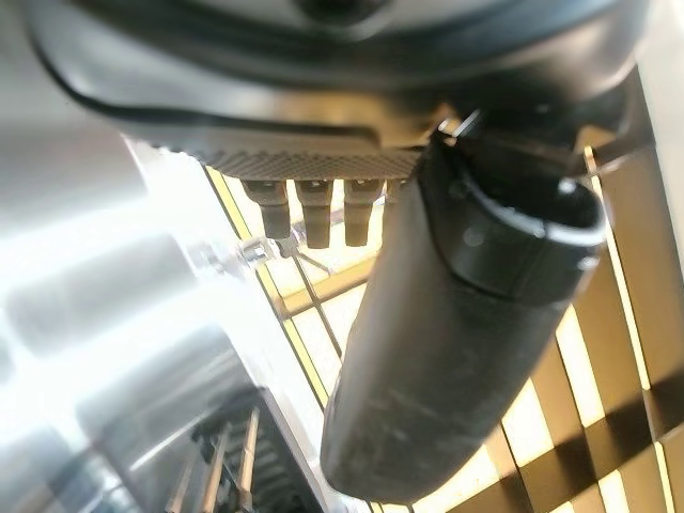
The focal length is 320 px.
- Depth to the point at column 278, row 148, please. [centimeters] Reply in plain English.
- Along the camera's viewing axis, the point at column 278, row 148 is 6.5 cm out.
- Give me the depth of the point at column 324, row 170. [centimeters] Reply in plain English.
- The depth of the point at column 324, row 170 is 7.8 cm.
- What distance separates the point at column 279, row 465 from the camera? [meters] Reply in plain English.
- The point at column 279, row 465 sits 0.405 m from the camera.
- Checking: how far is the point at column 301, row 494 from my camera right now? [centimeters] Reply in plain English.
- The camera is separated from the point at column 301, row 494 by 41.9 cm.
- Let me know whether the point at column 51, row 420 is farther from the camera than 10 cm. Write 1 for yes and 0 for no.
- 1
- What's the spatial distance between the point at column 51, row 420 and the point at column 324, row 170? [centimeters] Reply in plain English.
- The vector from the point at column 51, row 420 to the point at column 324, row 170 has a length of 44.0 cm.
